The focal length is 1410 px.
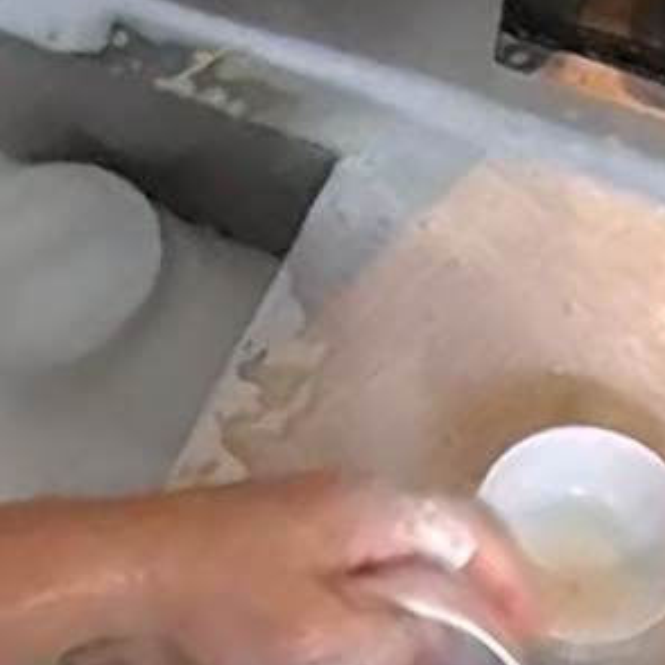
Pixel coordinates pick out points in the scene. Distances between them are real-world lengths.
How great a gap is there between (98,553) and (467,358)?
34.0 cm

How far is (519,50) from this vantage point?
2.694ft

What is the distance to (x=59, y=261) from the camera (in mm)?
928

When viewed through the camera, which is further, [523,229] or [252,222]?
[252,222]

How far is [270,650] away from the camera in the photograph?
1.526 ft

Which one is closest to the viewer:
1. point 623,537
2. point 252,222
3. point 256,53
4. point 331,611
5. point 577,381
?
point 331,611

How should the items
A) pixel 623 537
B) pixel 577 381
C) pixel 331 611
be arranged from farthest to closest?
pixel 577 381 → pixel 623 537 → pixel 331 611

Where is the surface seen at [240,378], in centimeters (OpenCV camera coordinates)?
(-4.9, 2.5, 77.6)

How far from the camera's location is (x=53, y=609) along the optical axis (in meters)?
0.465

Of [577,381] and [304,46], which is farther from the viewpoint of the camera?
[304,46]

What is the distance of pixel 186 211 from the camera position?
1020 mm

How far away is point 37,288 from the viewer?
3.017 feet

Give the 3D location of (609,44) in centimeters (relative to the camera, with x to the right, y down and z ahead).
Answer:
(16.2, -16.9, 81.1)

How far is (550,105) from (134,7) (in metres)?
0.268

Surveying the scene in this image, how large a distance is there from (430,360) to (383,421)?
4.7cm

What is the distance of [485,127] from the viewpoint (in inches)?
32.93

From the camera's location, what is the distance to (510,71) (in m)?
0.829

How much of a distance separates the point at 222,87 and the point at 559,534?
1.174 feet

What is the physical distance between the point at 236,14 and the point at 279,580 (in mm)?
502

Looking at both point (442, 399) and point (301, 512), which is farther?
point (442, 399)

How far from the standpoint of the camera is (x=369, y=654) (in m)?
0.476

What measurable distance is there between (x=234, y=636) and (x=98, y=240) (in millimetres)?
505

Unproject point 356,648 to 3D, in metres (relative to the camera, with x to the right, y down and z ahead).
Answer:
(0.008, 0.104, 0.473)
